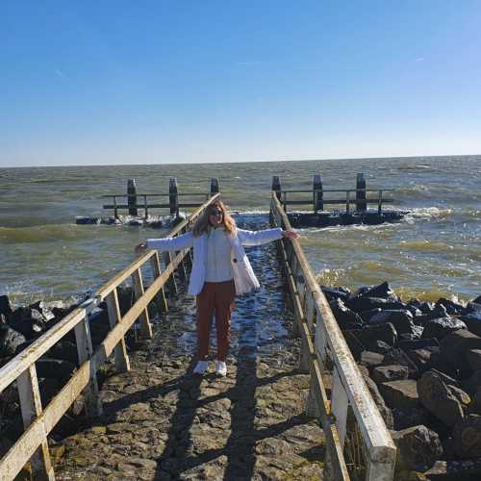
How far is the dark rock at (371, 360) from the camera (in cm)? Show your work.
Edges: (359, 359), (384, 359)
Actual span ≈ 28.0 cm
Span in pixels = 384 - 359 = 25 px
Focal length ≈ 490 px
Distance = focal length * actual span / span in pixels = 490 * 28.0 / 25 = 548.8 cm
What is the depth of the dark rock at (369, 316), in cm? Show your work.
Edges: (362, 321), (382, 309)
Actual span ≈ 39.2 cm
Span in pixels = sqrt((382 - 362)^2 + (321 - 309)^2) = 23 px
Distance = focal length * actual span / span in pixels = 490 * 39.2 / 23 = 835.1 cm
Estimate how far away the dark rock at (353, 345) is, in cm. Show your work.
Edges: (347, 330), (359, 359)
Actual span ≈ 41.0 cm
Span in pixels = sqrt((359 - 347)^2 + (359 - 330)^2) = 31 px
Distance = focal length * actual span / span in pixels = 490 * 41.0 / 31 = 648.1 cm
